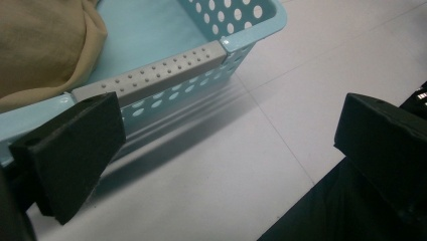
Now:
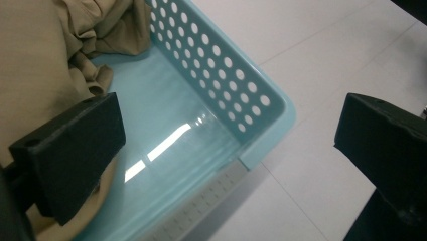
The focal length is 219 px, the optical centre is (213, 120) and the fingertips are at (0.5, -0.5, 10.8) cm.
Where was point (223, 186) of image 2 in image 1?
[197, 57]
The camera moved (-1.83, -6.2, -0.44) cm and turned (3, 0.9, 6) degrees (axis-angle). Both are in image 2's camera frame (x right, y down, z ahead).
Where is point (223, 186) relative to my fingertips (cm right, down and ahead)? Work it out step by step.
Match in image 1: (197, 57)
Lens distortion: small
Corrected for the turn = (197, 57) rotated by (-3, -0.9, -6) degrees = (188, 71)
Disparity in y = 71 - 186 = -115 px
Pixels from centre = 71 - 120 = -49 px
Depth = (focal length * move down - pixels from centre * move ahead) / disparity = (219 * (-6.2) - (-49) * (-0.44)) / (-115) = (-1357.8 - 21.56) / (-115) = -1379.36 / (-115) = 12.0 cm
Right of the camera = (x - centre x) * depth / focal length = (223 - 213) * 12.0 / 219 = 0.5 cm
Down from the camera = (y - centre y) * depth / focal length = (186 - 120) * 12.0 / 219 = 3.6 cm
Offset = (right, down, depth) - fingertips = (0.5, 3.6, 12.0) - (0.5, -0.5, 10.8) = (0.0, 4.1, 1.2) cm
Would the fingertips close on that exact spot? no
